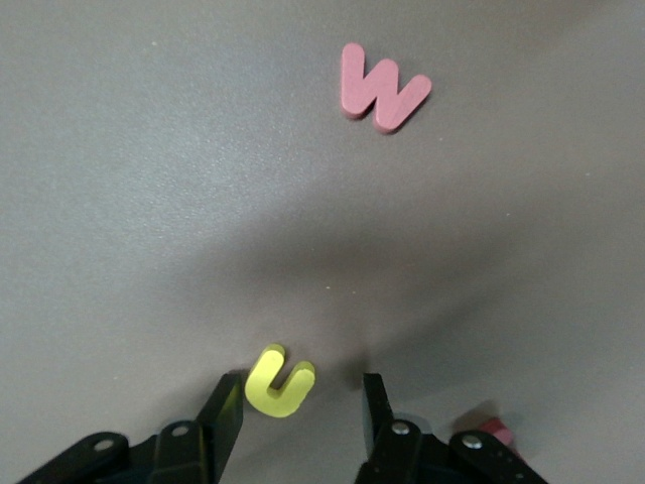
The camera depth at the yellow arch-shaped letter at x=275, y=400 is 5.9 inches.
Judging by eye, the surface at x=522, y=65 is 6.0 inches from the camera.
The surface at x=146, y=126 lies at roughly 5.7 inches from the camera.
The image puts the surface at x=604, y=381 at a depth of 6.6 inches.
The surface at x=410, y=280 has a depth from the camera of 6.2 inches.
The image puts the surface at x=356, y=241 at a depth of 6.1 inches.
